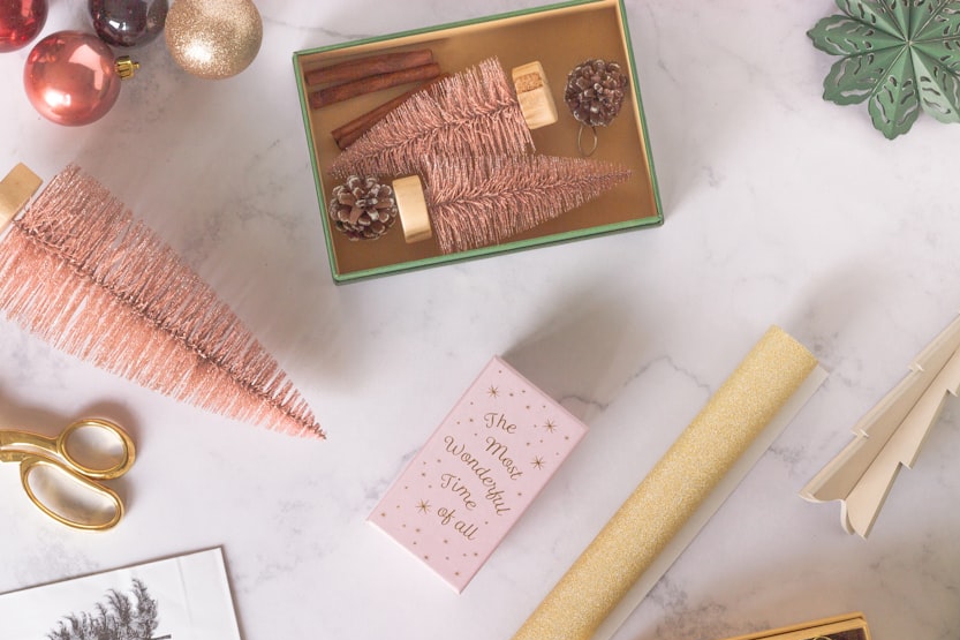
What's the z-distance of the pink gift box located at 477,473 from the camera? Reply in plain English.
859 mm from the camera.
How far does the camera sit from the dark red ornament located at 74,77? Reply in plain English.
It's 841 mm away.
How far into the scene is the cinnamon stick located at 370,84, counting from the camera? Reply in plain English.
It's roughly 878 mm from the lens.
What's the range from the camera to the spot at 271,151? Reply in plain English.
Somewhere near 907 mm.
I need to know if the spot at 662,255 is closer than 400 mm to the camera.
nope
Distance from the dark red ornament located at 74,77 to the cinnamon stick located at 370,84? Reply in plain English.
I get 178 mm.
